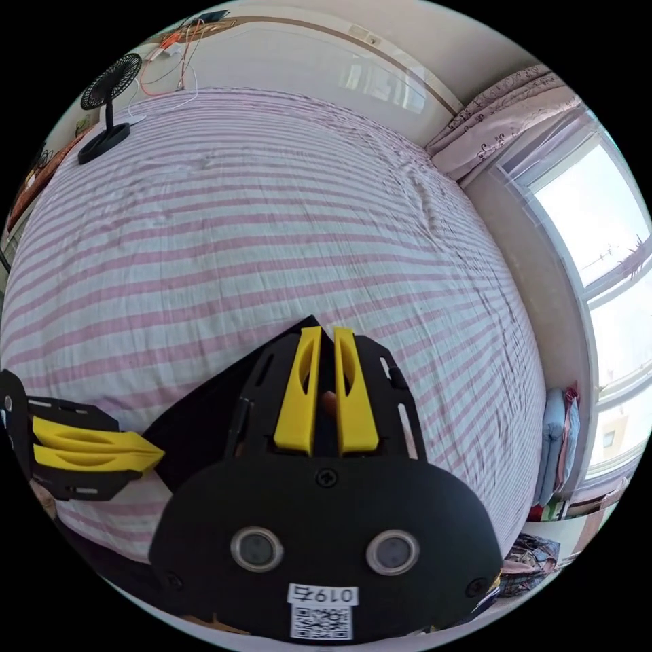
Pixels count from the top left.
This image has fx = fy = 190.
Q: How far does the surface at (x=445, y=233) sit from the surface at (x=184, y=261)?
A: 55.7 cm
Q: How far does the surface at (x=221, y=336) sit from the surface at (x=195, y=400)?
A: 5.7 cm
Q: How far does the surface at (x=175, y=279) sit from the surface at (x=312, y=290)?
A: 13.6 cm
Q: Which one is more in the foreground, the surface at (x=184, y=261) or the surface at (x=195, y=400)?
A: the surface at (x=195, y=400)
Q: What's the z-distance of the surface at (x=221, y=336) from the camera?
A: 14.7 cm
